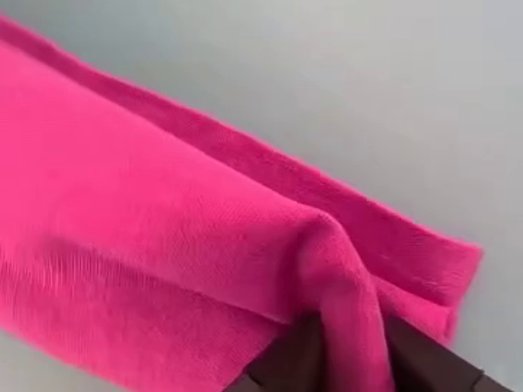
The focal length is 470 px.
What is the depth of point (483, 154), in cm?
13.6
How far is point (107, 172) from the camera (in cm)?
12.6
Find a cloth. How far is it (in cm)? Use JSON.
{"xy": [44, 193], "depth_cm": 12.6}
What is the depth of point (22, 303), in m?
0.128
